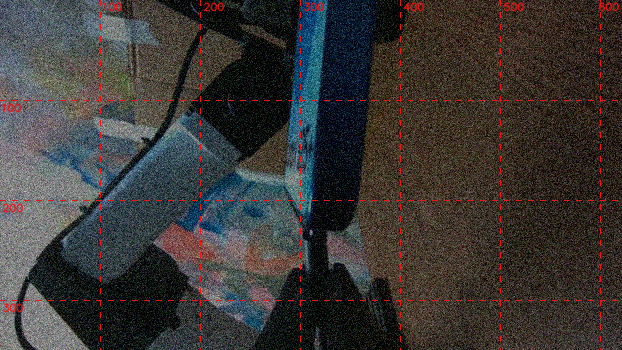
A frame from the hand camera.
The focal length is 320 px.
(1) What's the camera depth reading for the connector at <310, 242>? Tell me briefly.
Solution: I'd estimate 9.2 centimeters.
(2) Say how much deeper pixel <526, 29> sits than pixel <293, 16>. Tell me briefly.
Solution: Around 22.0 centimeters deeper.
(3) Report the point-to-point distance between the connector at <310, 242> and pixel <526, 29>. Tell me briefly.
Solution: approx 39.7 centimeters
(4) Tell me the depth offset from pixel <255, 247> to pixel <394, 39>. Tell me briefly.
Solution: Something like -91.6 centimeters.
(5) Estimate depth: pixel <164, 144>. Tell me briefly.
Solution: 24.2 centimeters or so.
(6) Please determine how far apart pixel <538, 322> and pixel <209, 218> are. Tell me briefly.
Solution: About 88.6 centimeters, straight-line.
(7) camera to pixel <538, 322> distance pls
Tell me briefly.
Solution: I'd estimate 27.0 centimeters.
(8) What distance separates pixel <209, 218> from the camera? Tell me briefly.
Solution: About 99.4 centimeters.
